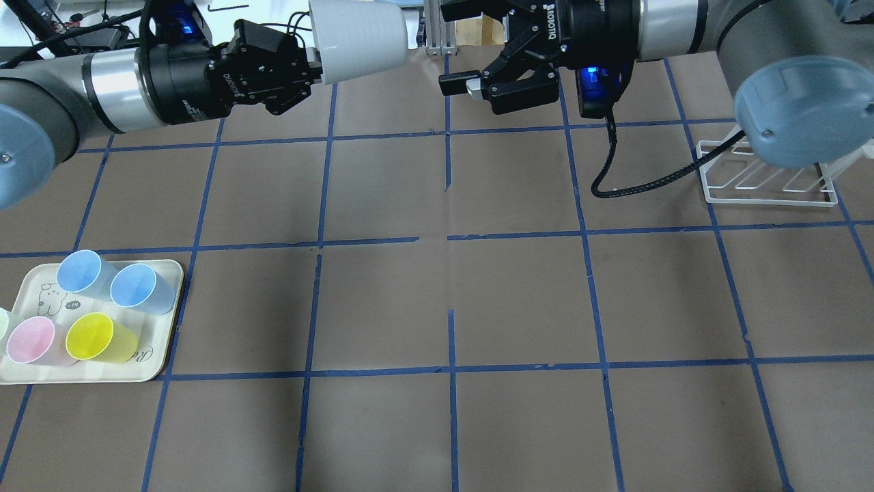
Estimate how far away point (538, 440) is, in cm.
73.7
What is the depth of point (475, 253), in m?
0.867
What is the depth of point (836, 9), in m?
0.364
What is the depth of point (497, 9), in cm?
45.1
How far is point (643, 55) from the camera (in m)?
0.411
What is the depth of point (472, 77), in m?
0.419
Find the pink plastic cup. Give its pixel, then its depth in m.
(34, 339), 0.796 m
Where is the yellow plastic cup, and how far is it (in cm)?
(92, 336), 80.4 cm
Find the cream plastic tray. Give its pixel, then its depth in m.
(153, 331), 0.835 m
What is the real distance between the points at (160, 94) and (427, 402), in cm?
56.0
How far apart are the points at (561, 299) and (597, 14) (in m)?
0.526
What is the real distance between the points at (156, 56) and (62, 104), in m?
0.087
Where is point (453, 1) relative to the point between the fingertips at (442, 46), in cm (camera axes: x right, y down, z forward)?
1.1, -4.6, 0.5
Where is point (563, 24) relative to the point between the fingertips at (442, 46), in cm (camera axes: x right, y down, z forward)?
10.4, -0.2, -4.0
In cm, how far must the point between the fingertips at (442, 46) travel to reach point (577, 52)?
12.5
